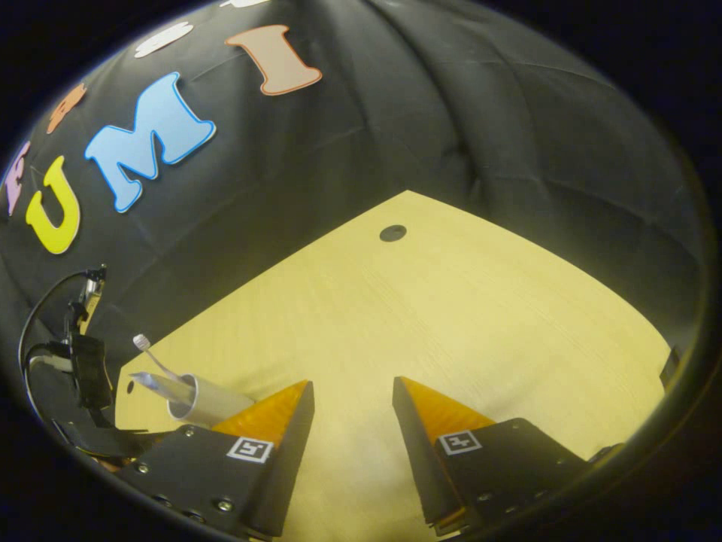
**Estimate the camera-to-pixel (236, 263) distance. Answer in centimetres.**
approximately 56.0 cm

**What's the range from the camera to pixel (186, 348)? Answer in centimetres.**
approximately 45.0 cm

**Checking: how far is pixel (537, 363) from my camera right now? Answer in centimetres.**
approximately 19.1 cm

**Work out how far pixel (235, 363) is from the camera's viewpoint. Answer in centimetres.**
approximately 36.0 cm

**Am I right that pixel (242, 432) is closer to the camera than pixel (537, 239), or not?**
yes

